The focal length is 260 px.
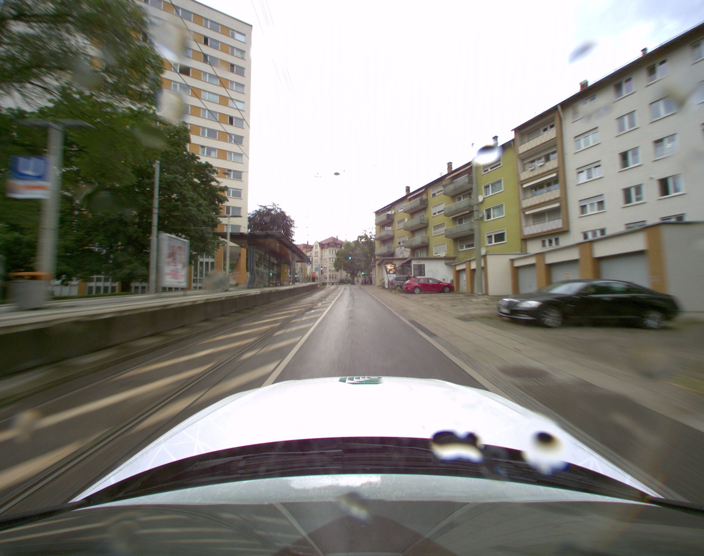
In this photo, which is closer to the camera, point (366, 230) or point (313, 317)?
point (313, 317)

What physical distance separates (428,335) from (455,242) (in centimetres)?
2941

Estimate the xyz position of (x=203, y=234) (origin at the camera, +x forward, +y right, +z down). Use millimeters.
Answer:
(24271, -14155, -3809)

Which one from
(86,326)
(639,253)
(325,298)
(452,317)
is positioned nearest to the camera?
(86,326)

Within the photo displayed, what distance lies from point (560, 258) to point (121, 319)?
19.6m

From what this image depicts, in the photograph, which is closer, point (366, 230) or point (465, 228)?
point (465, 228)

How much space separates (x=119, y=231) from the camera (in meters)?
19.7

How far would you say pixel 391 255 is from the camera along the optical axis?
149ft

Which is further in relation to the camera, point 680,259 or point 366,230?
point 366,230

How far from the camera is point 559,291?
8.24m

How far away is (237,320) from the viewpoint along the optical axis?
9272 millimetres

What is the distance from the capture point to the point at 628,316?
7.78m

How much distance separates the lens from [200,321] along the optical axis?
8.36m

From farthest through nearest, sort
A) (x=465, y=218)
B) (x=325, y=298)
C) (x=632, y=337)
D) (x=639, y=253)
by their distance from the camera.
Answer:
(x=465, y=218) → (x=325, y=298) → (x=639, y=253) → (x=632, y=337)

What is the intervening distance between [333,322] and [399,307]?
16.4ft

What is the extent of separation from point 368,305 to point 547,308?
8389 mm

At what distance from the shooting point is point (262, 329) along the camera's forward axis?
770 cm

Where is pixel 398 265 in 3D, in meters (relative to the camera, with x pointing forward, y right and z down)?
(37.30, 5.84, -1.46)

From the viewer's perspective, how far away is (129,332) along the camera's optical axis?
6.09 metres

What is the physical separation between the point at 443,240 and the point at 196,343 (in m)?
33.4

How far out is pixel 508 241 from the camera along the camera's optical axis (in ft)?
90.2

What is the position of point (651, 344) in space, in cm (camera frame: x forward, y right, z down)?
(572, 639, 146)

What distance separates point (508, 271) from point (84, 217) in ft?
105
